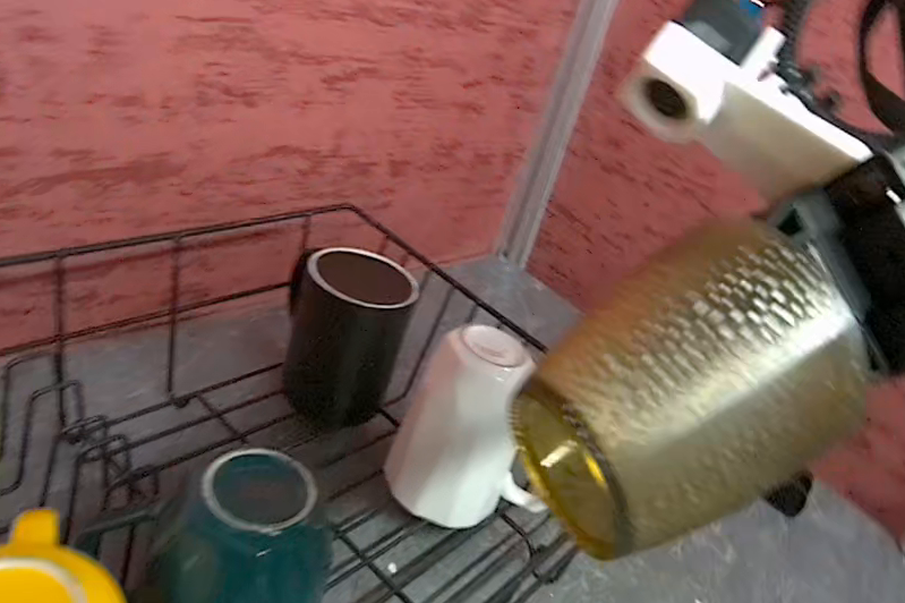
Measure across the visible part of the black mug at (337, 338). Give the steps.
Physical size ≈ 8.0 cm
Edge pixels: (290, 325), (399, 356)
Size in pixels = √((399 − 290)² + (356 − 325)²) = 113 px
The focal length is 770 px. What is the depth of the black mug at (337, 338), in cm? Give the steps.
Distance from the camera = focal length × physical size / size in pixels = 770 × 8.0 / 113 = 54.5 cm
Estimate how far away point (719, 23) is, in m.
0.277
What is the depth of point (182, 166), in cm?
60.1
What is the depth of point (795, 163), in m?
0.282
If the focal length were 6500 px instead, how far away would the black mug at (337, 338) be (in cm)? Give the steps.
Distance from the camera = focal length × physical size / size in pixels = 6500 × 8.0 / 113 = 460.2 cm
